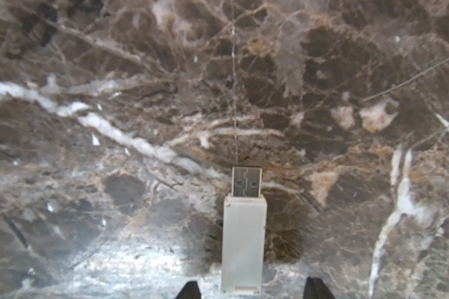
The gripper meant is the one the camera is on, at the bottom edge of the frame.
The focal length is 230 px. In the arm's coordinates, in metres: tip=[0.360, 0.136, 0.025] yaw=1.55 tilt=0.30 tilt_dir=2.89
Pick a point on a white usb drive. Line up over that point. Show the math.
White usb drive: pixel (243, 241)
Spot straight below the gripper: (254, 282)
Gap right in the picture ~ -0.004 m
Gap up in the picture ~ 0.018 m
Picture right, in the arm's axes = (cos(yaw), sin(yaw)) = (cos(1.55), sin(1.55)) = (0.021, 1.000)
Picture up, in the arm's axes = (-sin(yaw), cos(yaw)) = (-1.000, 0.021)
Move = gap right * picture right + gap up * picture up = -0.004 * (0.021, 1.000) + 0.018 * (-1.000, 0.021) = (-0.018, -0.004) m
Target = tip + move = (0.360, 0.136) + (-0.018, -0.004) = (0.342, 0.132) m
Distance to move = sqrt((-0.018)**2 + (-0.004)**2) = 0.018 m
Lined up before moving (within 0.02 m)? 0.018 < 0.02, so yes
